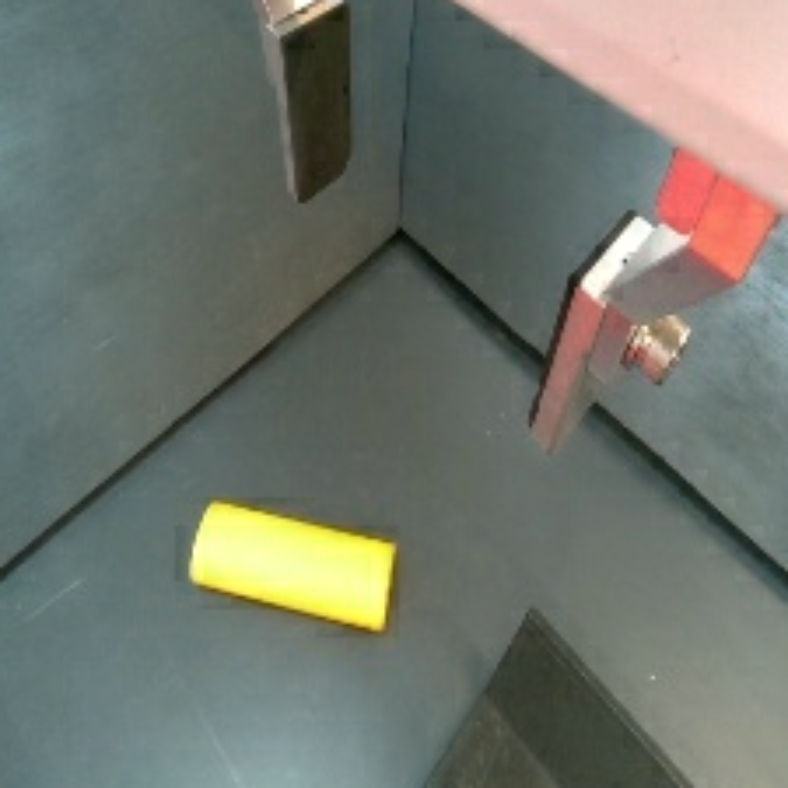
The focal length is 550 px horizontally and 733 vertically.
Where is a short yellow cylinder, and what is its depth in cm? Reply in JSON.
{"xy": [295, 569], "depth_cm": 27.2}
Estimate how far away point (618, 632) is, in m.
0.281
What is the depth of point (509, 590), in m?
0.291
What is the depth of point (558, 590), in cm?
29.2
